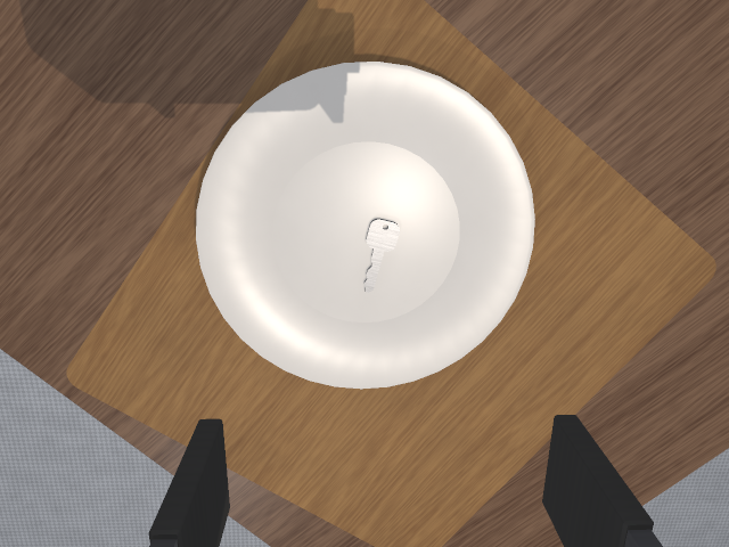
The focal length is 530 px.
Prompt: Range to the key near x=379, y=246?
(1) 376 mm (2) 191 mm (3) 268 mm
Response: (1)

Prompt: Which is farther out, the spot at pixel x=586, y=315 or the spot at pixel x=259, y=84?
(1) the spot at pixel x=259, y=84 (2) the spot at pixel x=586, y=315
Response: (2)

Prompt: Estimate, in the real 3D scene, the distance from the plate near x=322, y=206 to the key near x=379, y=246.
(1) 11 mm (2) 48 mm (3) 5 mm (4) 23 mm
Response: (2)

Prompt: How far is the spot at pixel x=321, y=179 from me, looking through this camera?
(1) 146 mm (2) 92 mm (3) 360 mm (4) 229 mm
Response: (3)

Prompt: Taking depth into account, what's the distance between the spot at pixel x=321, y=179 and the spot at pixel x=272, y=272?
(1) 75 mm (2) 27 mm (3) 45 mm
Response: (1)

